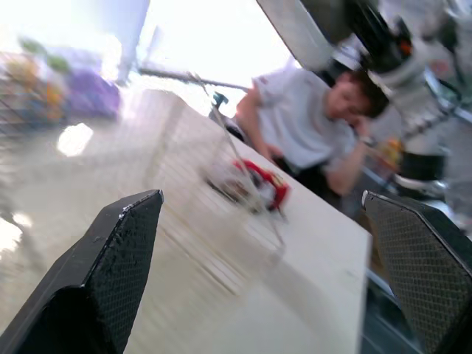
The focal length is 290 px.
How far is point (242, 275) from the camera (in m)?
0.434
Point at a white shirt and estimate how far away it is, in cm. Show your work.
Position in the image: (293, 123)
Edges: (264, 140), (323, 107)
Span in the image = √((323 - 264)² + (140 - 107)²) = 68 px
Real span ≈ 24.8 cm
Depth = focal length · real span / span in the image = 290 · 24.8 / 68 = 105.8 cm
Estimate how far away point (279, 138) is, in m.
1.065
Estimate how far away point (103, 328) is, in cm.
6.1
